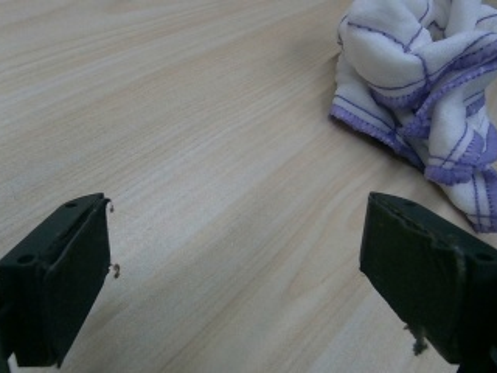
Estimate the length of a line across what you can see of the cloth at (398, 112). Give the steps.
Real size ≈ 8.6 cm
Edges: (331, 109), (488, 117)
Size in the image = √((488 − 331)² + (117 − 109)²) = 157 px
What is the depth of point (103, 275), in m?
0.089
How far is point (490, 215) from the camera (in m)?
0.170
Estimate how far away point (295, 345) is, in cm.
12.1
